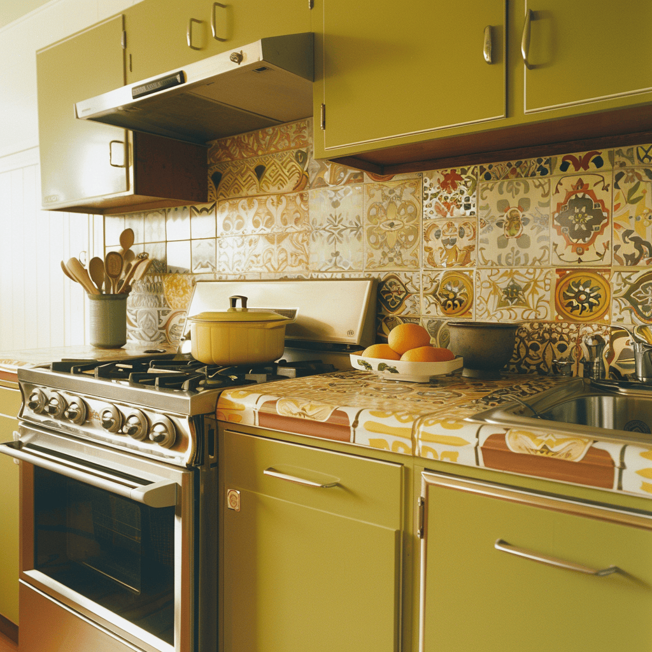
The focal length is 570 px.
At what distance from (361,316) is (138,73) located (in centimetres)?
112

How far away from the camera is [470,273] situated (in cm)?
159

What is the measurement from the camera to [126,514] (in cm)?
145

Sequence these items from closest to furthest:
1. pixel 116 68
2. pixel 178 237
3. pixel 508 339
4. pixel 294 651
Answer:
pixel 294 651 < pixel 508 339 < pixel 116 68 < pixel 178 237

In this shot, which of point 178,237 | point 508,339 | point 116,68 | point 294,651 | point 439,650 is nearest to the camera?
point 439,650

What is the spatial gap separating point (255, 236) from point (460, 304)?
828mm

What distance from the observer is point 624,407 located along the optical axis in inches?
49.1

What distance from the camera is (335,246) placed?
1.86m

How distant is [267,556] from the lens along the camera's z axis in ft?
3.85

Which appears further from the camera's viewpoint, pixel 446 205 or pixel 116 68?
pixel 116 68

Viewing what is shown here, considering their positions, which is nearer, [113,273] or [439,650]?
[439,650]

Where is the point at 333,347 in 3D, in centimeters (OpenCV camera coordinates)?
(2, 7, 175)

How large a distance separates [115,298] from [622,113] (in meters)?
1.84

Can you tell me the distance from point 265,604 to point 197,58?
1.49 m

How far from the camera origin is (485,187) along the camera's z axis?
155 centimetres

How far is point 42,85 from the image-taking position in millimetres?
2293

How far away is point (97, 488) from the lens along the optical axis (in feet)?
5.00

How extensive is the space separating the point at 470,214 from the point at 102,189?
135 centimetres

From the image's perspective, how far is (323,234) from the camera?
6.18 feet

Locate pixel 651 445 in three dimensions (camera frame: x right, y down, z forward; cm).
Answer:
(43, 16, 76)

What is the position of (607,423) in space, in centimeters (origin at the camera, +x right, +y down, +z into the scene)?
(61, 21, 125)

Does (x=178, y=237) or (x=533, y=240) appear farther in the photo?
(x=178, y=237)

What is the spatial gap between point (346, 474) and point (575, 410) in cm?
56
